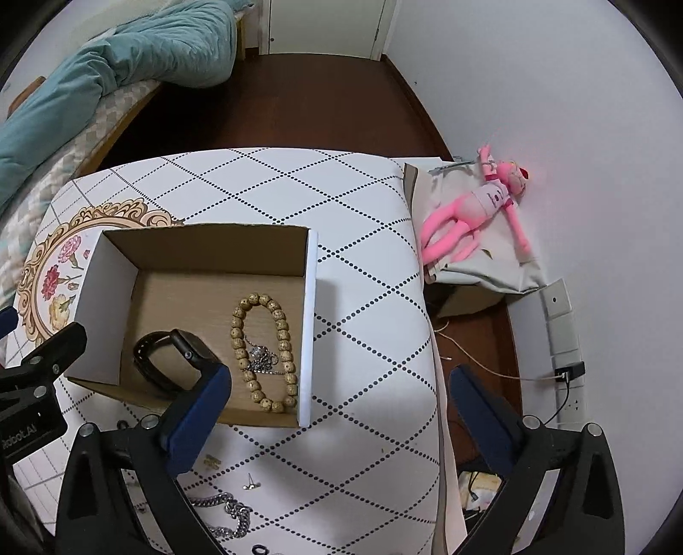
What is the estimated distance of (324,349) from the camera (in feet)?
0.675

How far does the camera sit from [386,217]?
26.0 cm

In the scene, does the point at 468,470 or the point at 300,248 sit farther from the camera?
the point at 468,470

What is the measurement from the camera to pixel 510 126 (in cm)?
53.6

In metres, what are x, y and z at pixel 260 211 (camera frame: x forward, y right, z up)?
(0.245, -0.079, 0.078)

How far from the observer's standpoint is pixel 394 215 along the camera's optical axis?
264 mm

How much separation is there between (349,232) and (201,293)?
148 mm

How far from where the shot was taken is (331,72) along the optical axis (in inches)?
49.30

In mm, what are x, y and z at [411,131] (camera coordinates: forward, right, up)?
(1062, 342, 761)

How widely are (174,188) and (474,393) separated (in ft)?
1.080

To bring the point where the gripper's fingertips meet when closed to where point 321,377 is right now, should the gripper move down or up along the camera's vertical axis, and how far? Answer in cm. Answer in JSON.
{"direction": "down", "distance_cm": 3.1}

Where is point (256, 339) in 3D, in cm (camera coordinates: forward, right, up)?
(19.8, -6.6, -3.9)

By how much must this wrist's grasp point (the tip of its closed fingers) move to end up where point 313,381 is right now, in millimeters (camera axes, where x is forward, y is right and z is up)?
(65, -22, -34)

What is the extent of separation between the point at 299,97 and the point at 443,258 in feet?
3.746

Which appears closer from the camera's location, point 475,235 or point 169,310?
point 169,310

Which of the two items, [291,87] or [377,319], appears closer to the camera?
[377,319]

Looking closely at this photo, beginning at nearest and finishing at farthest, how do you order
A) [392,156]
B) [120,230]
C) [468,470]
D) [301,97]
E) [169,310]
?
[120,230] → [169,310] → [468,470] → [392,156] → [301,97]

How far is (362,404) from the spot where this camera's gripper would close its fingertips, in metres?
0.084

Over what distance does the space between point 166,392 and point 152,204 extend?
0.207 meters

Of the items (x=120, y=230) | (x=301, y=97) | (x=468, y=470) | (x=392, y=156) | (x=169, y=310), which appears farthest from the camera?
(x=301, y=97)

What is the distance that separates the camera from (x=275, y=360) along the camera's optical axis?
0.194m

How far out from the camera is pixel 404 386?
0.201 meters

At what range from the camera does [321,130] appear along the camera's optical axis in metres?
0.965

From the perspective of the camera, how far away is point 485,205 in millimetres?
565

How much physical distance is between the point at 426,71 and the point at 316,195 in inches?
51.03

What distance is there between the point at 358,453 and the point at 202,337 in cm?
15.5

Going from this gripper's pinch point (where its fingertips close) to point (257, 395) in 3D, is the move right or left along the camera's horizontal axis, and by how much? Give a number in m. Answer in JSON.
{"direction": "left", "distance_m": 0.062}
